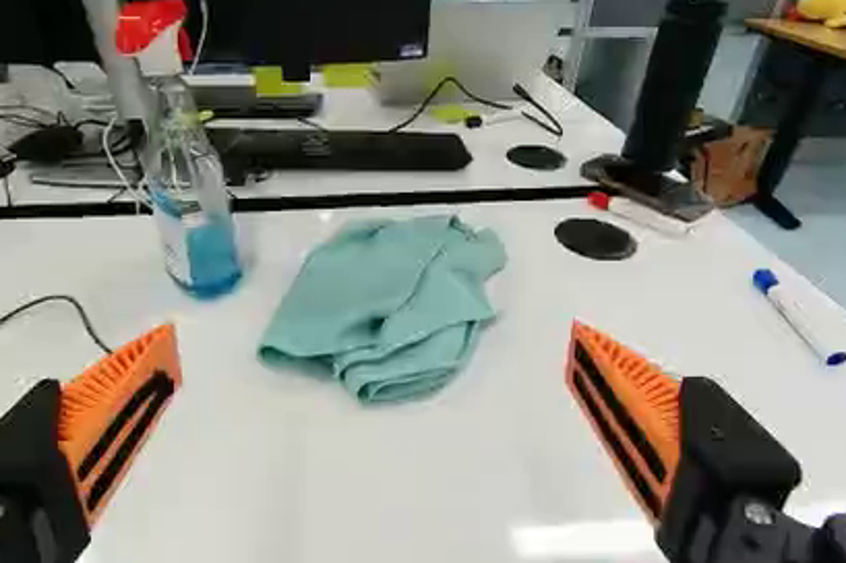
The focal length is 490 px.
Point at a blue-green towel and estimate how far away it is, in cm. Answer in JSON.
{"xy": [385, 311], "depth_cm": 42.4}
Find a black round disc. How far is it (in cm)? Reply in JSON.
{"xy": [592, 239], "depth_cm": 57.9}
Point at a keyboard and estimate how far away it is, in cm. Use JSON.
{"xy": [245, 147], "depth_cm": 71.7}
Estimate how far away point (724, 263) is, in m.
0.54
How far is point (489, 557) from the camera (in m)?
0.29
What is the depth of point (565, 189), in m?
0.68
